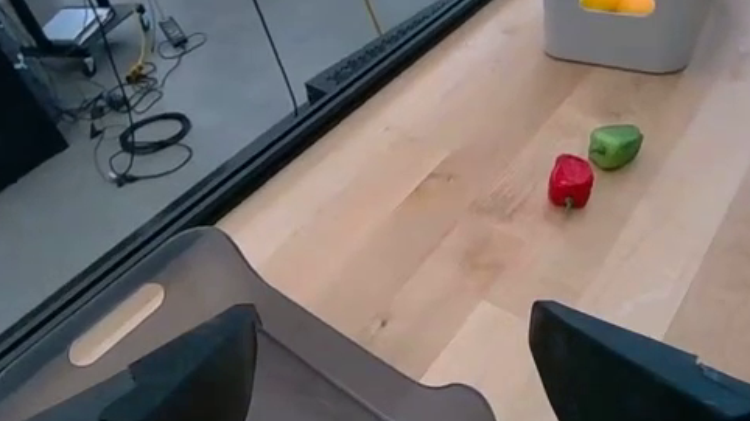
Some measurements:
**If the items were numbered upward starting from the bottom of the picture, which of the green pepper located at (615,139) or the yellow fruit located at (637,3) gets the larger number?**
the yellow fruit

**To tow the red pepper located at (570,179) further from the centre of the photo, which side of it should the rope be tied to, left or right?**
right

